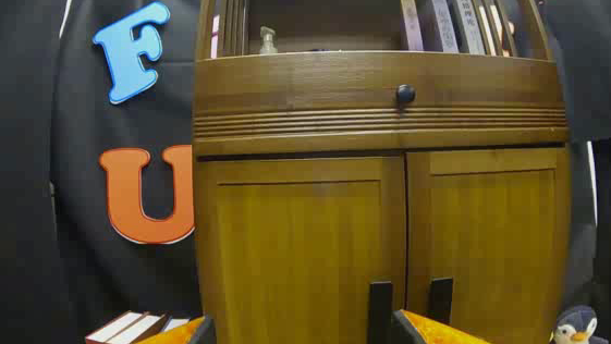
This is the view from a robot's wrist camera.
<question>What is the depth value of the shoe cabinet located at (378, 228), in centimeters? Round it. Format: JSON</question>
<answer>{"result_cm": 42}</answer>
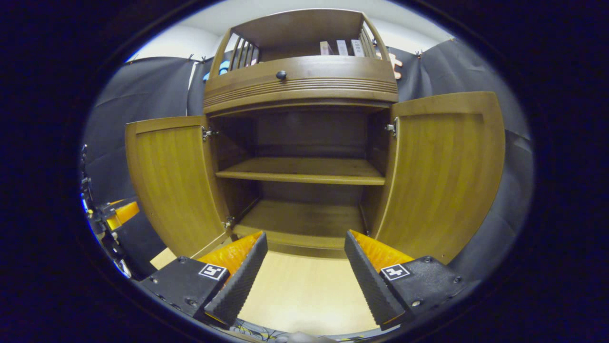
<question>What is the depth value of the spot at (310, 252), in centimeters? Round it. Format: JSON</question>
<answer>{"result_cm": 57}</answer>
